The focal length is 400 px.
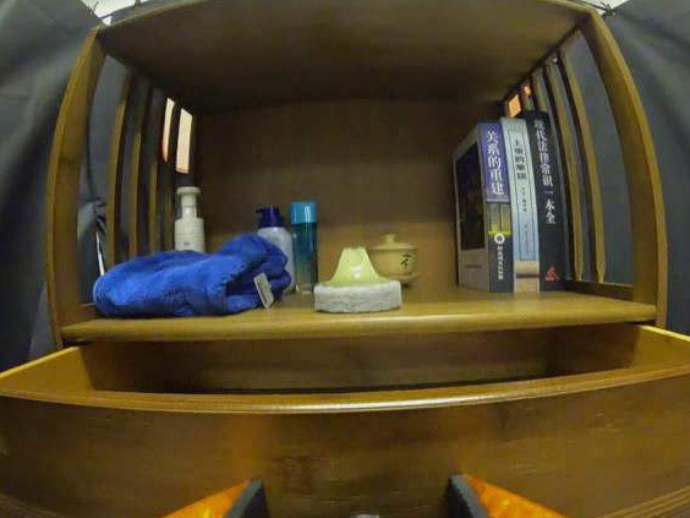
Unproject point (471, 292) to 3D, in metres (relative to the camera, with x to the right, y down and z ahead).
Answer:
(0.160, 0.045, 0.487)

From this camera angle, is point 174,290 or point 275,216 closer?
point 174,290

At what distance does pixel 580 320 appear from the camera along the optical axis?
0.958ft

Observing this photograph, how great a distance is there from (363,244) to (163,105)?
421mm

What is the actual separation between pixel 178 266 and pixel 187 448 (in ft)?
0.87

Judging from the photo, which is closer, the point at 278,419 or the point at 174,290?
the point at 278,419

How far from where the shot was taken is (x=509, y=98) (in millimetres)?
625

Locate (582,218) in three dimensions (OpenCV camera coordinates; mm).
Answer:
(294, -71, 439)

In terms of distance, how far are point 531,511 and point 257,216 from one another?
2.124 feet

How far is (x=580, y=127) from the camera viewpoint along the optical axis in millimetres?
411

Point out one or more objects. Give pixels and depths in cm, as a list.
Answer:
- wooden drawer (350, 441): 13.1 cm
- blue towel (191, 281): 34.2 cm
- small lidded pot (393, 257): 56.8 cm
- countertop (425, 314): 30.6 cm

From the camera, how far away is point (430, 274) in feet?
2.17

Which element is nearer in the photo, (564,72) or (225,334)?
(225,334)

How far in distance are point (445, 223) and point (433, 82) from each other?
282 millimetres

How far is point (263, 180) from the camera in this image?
0.68 metres

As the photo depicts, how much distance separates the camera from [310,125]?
68.3cm

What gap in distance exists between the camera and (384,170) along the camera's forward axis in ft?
2.21

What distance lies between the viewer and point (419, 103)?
2.226 feet
